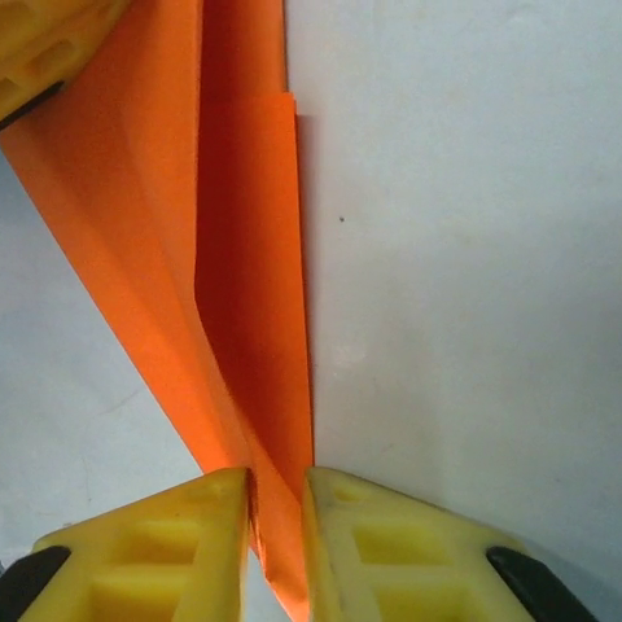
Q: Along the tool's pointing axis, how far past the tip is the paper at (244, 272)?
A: about 1.2 cm
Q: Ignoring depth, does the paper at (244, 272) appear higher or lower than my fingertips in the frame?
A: higher
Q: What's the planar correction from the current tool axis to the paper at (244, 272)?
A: left: 0.6 cm and up: 3.9 cm
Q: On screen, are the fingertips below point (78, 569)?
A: no
